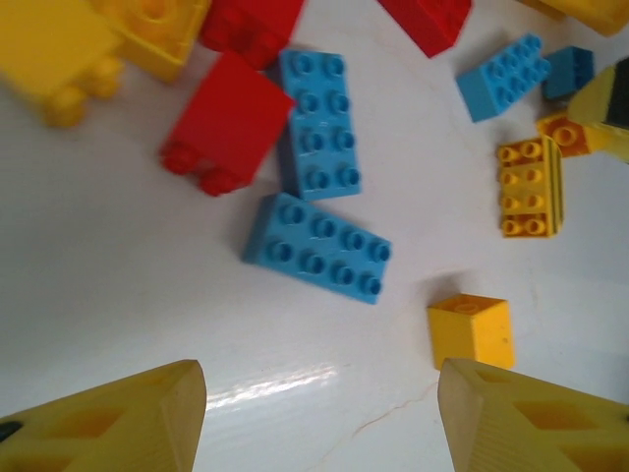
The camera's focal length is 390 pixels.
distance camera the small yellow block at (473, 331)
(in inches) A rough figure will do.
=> 8
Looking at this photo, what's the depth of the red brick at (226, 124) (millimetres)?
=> 133
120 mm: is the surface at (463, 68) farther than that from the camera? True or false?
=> true
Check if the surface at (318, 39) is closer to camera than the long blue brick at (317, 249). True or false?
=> false
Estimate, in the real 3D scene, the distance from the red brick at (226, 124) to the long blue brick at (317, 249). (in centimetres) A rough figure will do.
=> 6
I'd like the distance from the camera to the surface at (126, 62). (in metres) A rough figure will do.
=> 0.15
